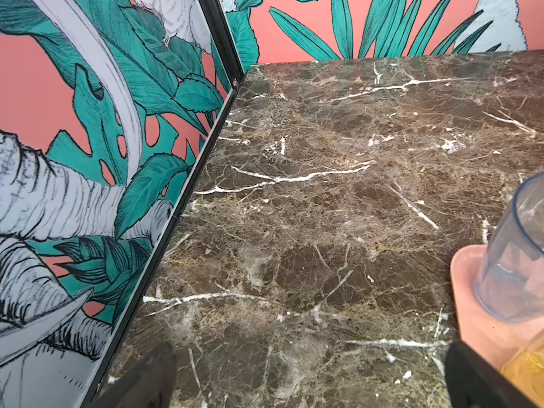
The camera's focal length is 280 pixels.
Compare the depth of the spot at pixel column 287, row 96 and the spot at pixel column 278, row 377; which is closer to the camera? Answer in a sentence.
That's the spot at pixel column 278, row 377.
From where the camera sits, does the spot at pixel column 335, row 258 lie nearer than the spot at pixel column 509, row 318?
No.
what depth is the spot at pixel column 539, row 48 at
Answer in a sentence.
It's 479 millimeters away.
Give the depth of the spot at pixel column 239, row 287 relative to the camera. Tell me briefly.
About 371 millimeters.
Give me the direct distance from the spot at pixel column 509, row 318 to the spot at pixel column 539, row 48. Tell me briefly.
530 millimeters
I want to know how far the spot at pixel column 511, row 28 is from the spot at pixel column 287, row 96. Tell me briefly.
About 440 millimeters, straight-line.
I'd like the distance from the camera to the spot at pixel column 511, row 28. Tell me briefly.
470 millimeters or so.
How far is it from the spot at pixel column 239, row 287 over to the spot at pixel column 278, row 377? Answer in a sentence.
The distance is about 108 millimeters.
